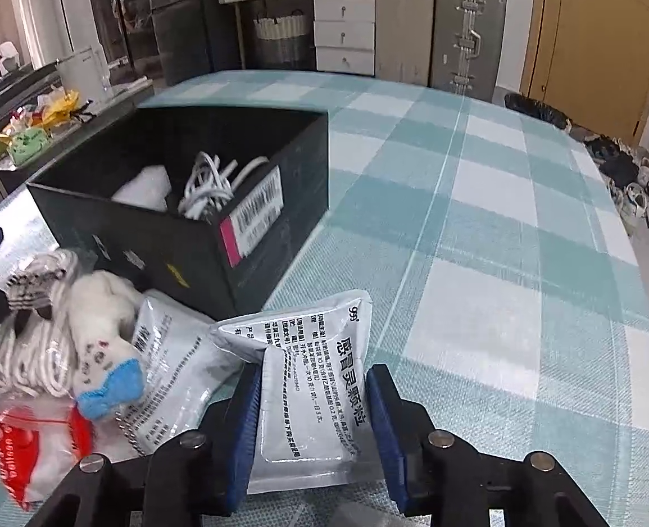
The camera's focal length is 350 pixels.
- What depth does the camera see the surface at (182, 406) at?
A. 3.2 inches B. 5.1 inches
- B
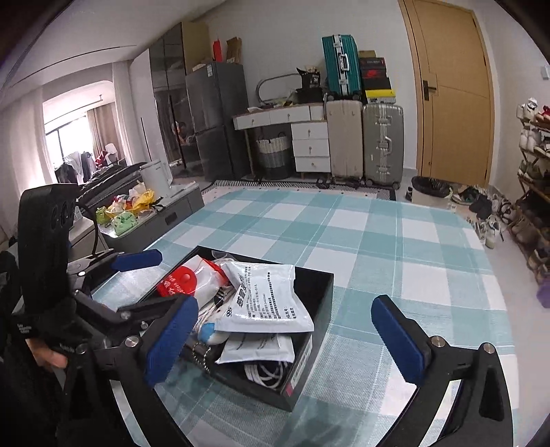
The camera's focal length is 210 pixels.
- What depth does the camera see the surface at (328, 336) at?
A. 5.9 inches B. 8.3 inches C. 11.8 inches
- B
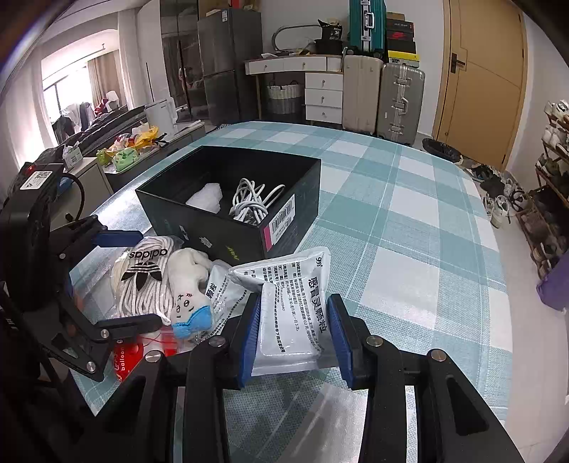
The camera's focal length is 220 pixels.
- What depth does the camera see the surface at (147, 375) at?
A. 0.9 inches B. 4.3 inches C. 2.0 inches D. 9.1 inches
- C
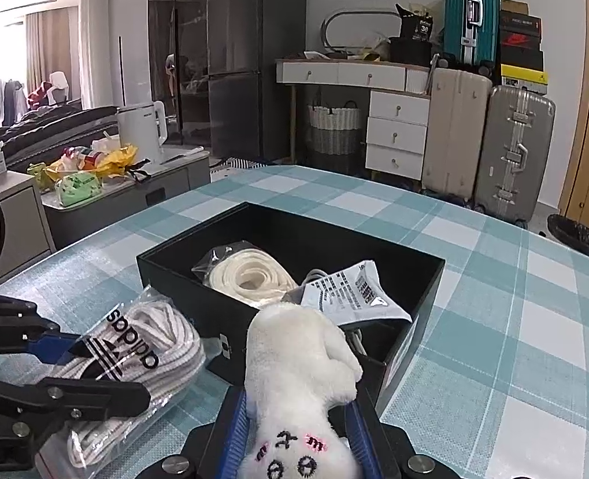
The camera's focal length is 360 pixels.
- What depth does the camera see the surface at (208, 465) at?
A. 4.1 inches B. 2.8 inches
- B
